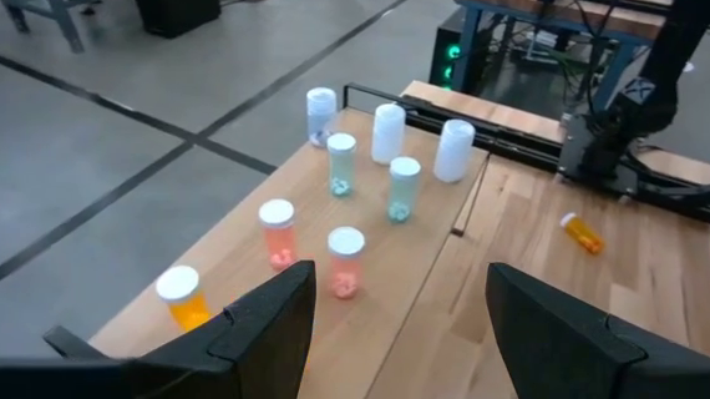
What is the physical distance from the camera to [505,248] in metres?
0.56

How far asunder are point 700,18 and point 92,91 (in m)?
2.93

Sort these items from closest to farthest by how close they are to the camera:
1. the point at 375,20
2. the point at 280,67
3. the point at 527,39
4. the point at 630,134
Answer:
the point at 630,134 → the point at 527,39 → the point at 280,67 → the point at 375,20

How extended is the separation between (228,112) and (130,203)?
0.83 metres

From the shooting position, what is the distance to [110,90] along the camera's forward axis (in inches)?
100.98

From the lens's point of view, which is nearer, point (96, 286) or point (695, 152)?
point (96, 286)

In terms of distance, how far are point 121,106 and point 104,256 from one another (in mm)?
1186

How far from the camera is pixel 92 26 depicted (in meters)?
3.22

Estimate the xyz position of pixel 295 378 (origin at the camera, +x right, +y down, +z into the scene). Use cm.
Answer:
(-1.3, 3.8, 8.5)

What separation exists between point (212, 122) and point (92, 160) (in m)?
0.62

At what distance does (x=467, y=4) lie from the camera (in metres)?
1.56

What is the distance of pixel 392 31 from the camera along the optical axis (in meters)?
3.39

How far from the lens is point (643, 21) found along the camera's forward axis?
130.1 cm

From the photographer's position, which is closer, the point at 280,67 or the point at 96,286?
the point at 96,286

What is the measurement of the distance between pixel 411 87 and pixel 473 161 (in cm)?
47.8

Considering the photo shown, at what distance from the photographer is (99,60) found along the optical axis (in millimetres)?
2846

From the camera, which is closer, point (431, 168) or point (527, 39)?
point (431, 168)

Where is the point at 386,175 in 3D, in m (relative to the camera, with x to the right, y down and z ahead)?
(0.036, -0.027, 0.448)

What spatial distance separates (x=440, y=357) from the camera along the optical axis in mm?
445

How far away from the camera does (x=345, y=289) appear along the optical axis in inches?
12.79

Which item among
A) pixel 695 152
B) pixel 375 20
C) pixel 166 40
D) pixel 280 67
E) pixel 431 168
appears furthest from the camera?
pixel 375 20

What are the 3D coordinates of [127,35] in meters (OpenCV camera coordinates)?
(-1.717, -1.239, 3.145)

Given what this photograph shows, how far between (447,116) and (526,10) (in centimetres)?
97.4
